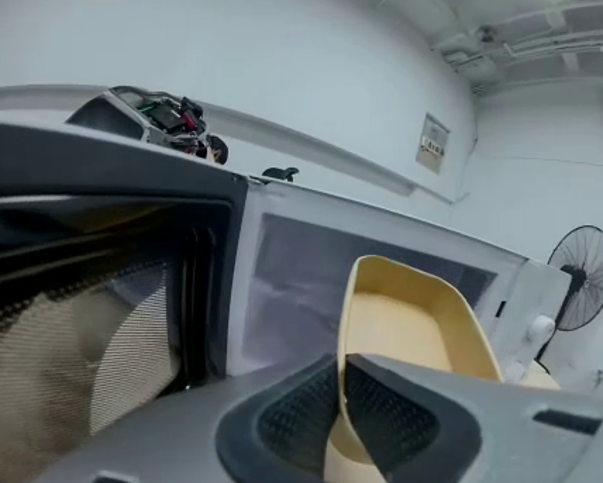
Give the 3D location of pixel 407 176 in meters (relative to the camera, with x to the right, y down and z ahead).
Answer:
(1.029, -0.658, 1.874)

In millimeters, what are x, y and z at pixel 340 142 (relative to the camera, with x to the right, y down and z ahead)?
(291, -798, 1600)

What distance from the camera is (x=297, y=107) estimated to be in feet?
4.687

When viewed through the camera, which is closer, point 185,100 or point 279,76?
point 185,100

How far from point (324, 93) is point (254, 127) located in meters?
0.589

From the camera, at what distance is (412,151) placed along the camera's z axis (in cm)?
180.3

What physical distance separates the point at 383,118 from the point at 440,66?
1.081m

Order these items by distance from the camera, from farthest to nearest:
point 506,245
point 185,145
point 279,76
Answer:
point 506,245 → point 279,76 → point 185,145

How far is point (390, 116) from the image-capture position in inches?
64.44

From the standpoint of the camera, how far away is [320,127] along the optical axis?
1520mm

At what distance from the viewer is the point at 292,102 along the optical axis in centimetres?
140.4

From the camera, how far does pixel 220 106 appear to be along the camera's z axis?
1282 mm

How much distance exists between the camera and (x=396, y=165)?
1802mm

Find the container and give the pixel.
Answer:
[406,320]

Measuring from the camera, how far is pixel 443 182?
2025mm

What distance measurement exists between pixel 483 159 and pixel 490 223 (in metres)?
0.788

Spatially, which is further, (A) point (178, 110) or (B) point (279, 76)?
(B) point (279, 76)

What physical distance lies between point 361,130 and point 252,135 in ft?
2.850
